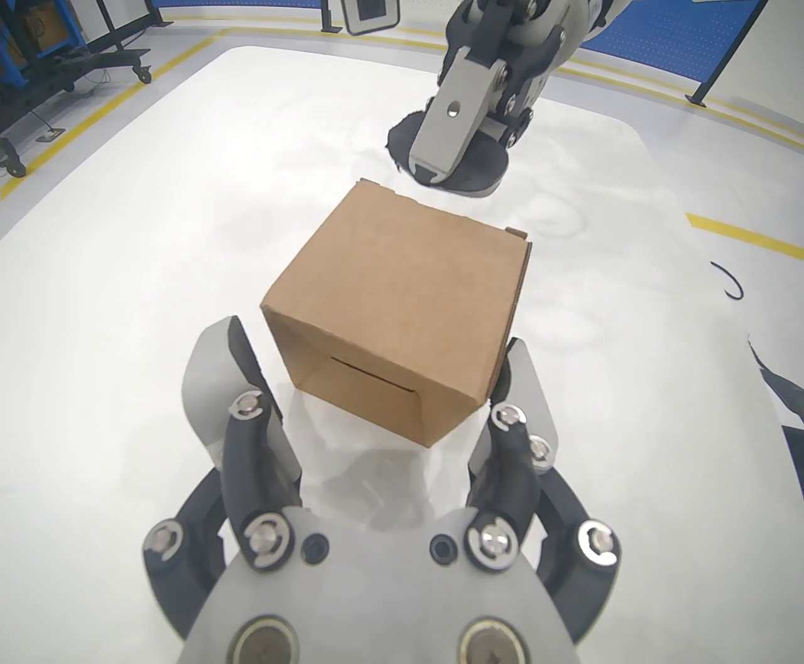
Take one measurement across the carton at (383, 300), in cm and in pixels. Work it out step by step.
Physical size ≈ 8.0 cm
Endpoints: (292, 260), (503, 353)
Size in pixels = √((503 - 292)² + (353 - 260)²) = 231 px
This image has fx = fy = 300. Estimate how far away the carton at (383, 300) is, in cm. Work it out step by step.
Distance from the camera = focal length × physical size / size in pixels = 300 × 8.0 / 231 = 10.4 cm
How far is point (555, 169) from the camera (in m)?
0.31
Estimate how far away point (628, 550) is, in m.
0.14
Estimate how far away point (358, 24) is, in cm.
17.0
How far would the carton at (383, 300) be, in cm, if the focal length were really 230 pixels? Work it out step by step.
Distance from the camera = focal length × physical size / size in pixels = 230 × 8.0 / 231 = 8.0 cm
